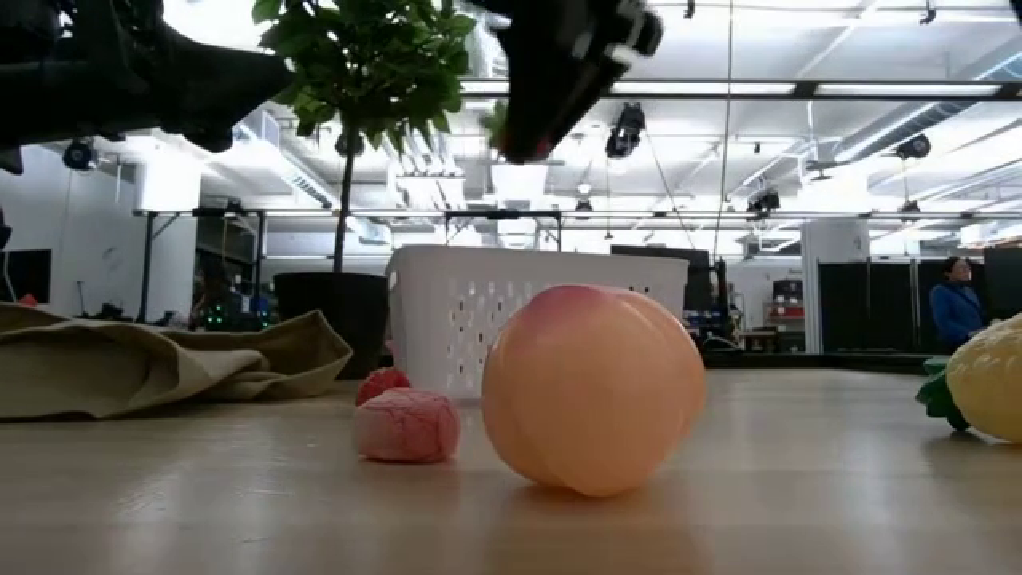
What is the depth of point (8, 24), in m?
0.365
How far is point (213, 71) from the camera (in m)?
0.384
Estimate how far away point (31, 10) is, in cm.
37.6
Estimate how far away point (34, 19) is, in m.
0.377
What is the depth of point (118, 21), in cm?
31.1
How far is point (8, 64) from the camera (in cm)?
36.2
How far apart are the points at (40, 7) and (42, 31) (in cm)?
1.9
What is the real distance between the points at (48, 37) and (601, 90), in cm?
41.1
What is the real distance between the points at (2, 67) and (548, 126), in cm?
38.3
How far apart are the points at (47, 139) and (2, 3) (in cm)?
9.3
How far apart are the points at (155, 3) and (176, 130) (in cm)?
9.9
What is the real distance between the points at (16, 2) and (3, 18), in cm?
1.7
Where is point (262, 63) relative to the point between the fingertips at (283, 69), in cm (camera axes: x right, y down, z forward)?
-0.7, 0.3, -2.0
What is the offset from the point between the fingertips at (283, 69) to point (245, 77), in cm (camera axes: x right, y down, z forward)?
-1.8, 1.7, -2.5
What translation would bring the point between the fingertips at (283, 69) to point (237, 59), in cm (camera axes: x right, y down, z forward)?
-2.3, 0.4, -2.7
